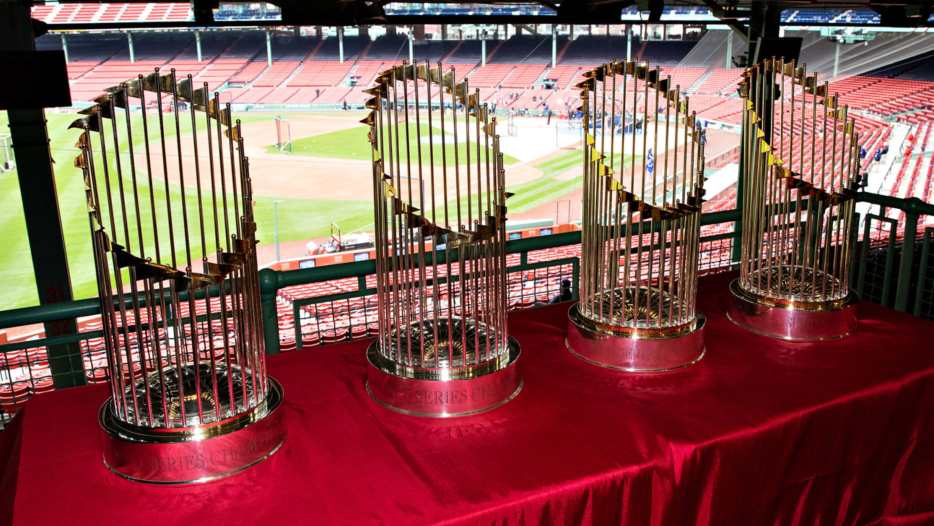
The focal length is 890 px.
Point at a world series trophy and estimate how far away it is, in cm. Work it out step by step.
Pixel: (163, 290)
Endpoints: (157, 68), (199, 481)
Size in pixels = sqrt((199 - 157)^2 + (481 - 68)^2) = 415 px
Physical size ≈ 62.2 cm
Distance from the camera = focal length * physical size / size in pixels = 890 * 62.2 / 415 = 133.4 cm
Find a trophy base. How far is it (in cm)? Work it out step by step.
Pixel: (193, 444)
Endpoints: (104, 457), (285, 433)
Size in pixels = sqrt((285 - 104)^2 + (457 - 433)^2) = 183 px
Physical size ≈ 26.5 cm
Distance from the camera = focal length * physical size / size in pixels = 890 * 26.5 / 183 = 128.9 cm
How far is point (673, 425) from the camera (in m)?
1.412
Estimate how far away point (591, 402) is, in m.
1.476
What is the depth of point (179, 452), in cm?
127.2
